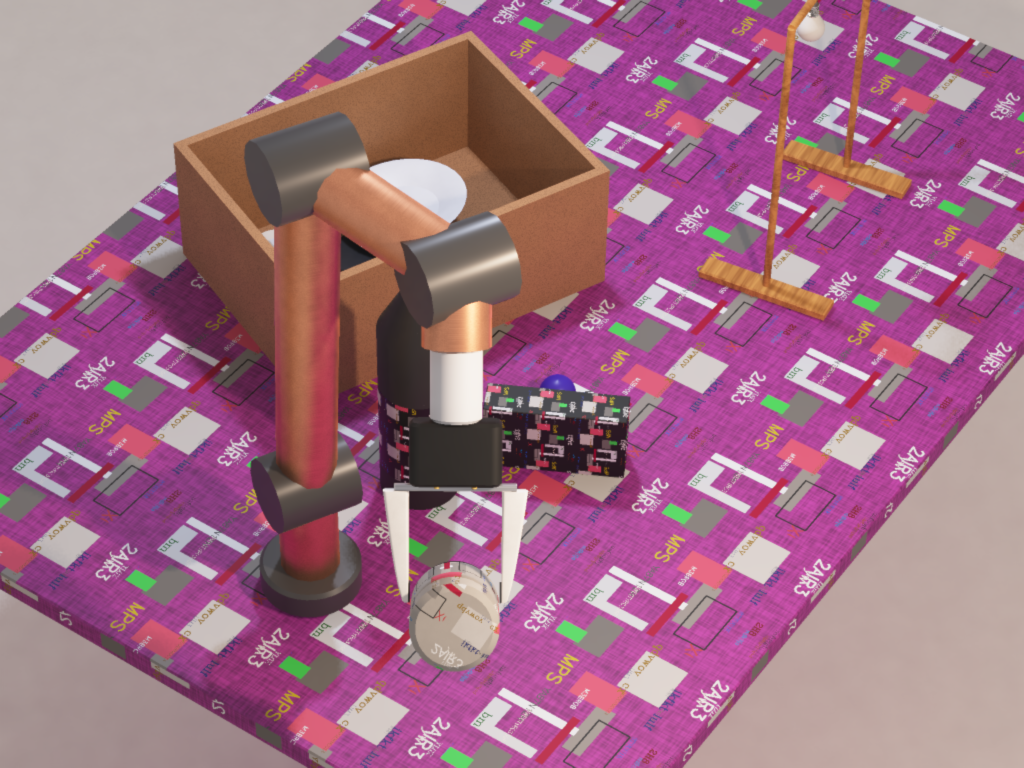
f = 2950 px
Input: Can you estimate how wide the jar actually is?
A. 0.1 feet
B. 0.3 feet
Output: B
